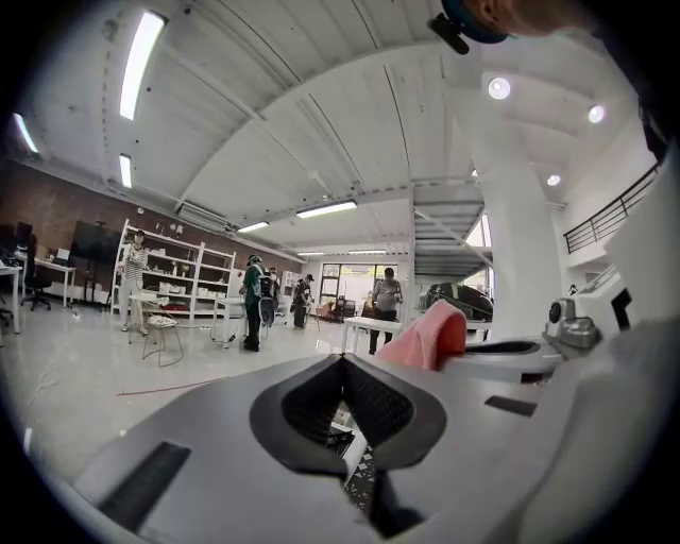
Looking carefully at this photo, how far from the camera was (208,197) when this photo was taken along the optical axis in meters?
2.716

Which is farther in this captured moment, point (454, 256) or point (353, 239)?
point (353, 239)

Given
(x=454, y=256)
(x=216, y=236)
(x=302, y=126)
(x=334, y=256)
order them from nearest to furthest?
(x=454, y=256) → (x=302, y=126) → (x=216, y=236) → (x=334, y=256)

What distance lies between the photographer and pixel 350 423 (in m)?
0.438

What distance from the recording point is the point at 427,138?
1360 millimetres

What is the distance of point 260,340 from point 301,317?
157.2 centimetres

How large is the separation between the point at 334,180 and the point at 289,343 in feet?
10.321

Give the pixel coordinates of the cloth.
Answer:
(428, 333)

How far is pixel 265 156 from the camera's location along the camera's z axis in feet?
6.088

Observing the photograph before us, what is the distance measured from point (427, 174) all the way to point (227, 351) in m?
4.021

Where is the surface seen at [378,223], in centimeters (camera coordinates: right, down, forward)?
(91.3, -122.4, 369.8)

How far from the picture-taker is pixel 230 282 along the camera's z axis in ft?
13.259

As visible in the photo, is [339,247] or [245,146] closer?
[245,146]

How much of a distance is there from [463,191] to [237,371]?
9.495 feet

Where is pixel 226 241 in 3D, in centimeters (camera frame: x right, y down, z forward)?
(-352.4, -101.4, 429.8)

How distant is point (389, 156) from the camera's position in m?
1.756

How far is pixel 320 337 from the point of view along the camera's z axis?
3792 mm

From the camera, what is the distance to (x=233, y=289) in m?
4.133
